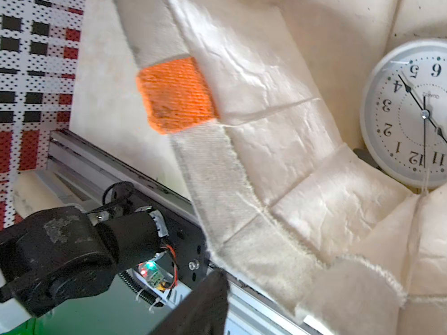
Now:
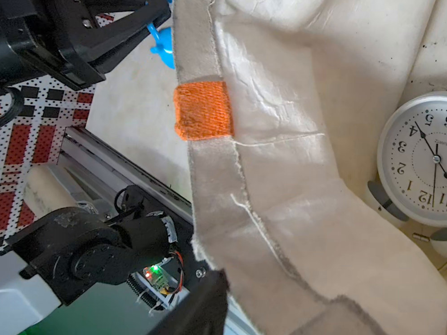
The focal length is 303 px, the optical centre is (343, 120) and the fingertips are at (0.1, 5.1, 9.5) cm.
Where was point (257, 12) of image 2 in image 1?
out of view
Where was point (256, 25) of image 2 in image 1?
out of view
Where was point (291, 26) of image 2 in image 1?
out of view
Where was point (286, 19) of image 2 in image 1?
out of view
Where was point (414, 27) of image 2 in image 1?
out of view
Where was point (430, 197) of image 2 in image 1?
[421, 158]
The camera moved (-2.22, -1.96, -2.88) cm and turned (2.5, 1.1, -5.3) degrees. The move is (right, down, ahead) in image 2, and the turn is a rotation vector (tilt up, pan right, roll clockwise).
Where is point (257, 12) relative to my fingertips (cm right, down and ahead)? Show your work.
Same point in image 1: out of view, so can't triangulate
Depth ≈ 22.0 cm
Right of the camera ≈ -6.2 cm
Down from the camera ≈ -7.3 cm
Offset = (right, down, depth) − fingertips = (-6.2, -7.3, 22.0) − (0.1, 5.1, 9.5) = (-6.3, -12.4, 12.5) cm
Between the fingers? no
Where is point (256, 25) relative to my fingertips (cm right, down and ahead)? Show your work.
Same point in image 1: out of view, so can't triangulate
Depth ≈ 22.2 cm
Right of the camera ≈ -6.4 cm
Down from the camera ≈ -6.5 cm
Offset = (right, down, depth) − fingertips = (-6.4, -6.5, 22.2) − (0.1, 5.1, 9.5) = (-6.5, -11.6, 12.7) cm
Between the fingers? no
